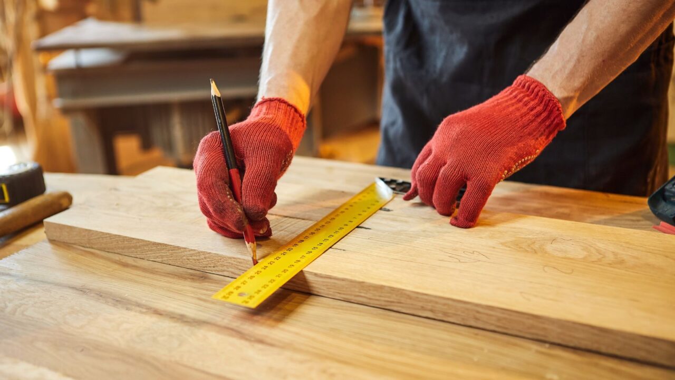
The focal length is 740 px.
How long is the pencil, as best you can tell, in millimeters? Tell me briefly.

close to 168 millimetres

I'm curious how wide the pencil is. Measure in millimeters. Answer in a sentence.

My estimate is 9 millimetres.

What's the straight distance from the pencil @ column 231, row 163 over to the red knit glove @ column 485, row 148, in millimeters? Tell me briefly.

Just about 232 millimetres.

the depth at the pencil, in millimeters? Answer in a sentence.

Its depth is about 656 millimetres.

